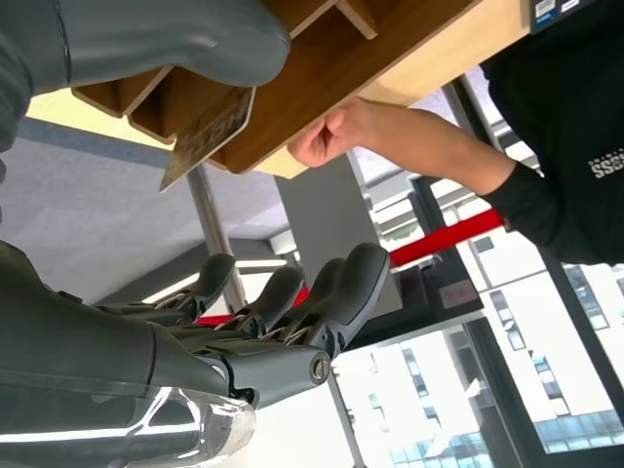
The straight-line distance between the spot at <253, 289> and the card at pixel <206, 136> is three hundred forty-six centimetres.
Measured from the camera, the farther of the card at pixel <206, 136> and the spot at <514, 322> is the spot at <514, 322>.
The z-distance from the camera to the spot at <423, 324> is eighty-nine centimetres.
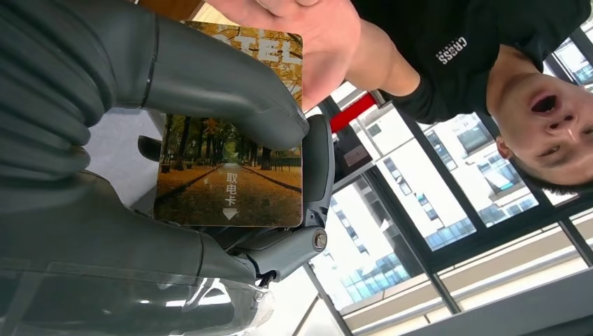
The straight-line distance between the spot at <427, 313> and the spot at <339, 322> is one hundred seven centimetres.
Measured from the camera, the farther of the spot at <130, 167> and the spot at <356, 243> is the spot at <356, 243>.
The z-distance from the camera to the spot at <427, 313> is three hundred forty-nine centimetres.
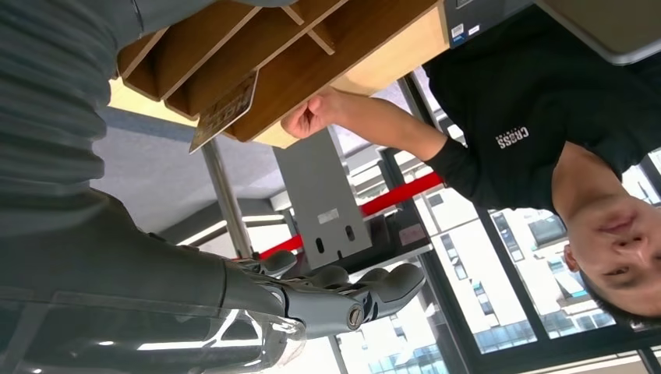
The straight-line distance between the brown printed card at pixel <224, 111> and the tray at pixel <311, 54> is eight centimetres.
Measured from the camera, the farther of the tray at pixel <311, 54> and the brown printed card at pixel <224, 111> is the tray.
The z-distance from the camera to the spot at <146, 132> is one hundred seventy-six centimetres.
